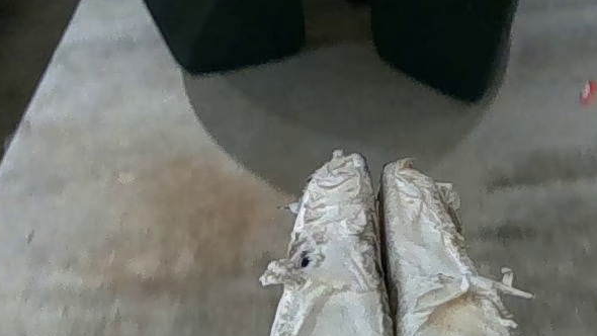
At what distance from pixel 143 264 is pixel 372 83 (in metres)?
0.514

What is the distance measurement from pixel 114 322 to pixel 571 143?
731 millimetres

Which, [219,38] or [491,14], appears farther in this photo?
[219,38]

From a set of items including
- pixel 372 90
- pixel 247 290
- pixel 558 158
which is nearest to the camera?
pixel 247 290

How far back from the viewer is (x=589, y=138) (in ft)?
3.319

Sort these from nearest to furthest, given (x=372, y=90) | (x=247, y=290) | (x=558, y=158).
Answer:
(x=247, y=290)
(x=558, y=158)
(x=372, y=90)

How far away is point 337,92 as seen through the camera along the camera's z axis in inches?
45.87

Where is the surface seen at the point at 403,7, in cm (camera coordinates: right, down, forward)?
(16.9, -25.7, 106.9)

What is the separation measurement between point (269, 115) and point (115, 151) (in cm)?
27.0

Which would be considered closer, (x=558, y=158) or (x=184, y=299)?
(x=184, y=299)

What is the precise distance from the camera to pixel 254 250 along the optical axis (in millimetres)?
933

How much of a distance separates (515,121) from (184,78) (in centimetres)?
60.7

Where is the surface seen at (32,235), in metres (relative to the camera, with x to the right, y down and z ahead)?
(-0.412, 0.106, 1.012)

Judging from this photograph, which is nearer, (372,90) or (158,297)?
(158,297)

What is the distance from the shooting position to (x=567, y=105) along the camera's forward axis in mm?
1067

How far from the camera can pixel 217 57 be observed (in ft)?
3.993

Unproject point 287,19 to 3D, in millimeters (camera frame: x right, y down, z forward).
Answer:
(-20, -263, 1191)

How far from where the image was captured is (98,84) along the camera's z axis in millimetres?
1268

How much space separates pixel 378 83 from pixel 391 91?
3.3cm

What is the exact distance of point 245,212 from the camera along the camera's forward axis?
0.990 m

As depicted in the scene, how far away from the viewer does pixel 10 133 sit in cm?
119.8

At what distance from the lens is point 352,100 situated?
1142 millimetres

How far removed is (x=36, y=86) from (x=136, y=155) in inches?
12.76
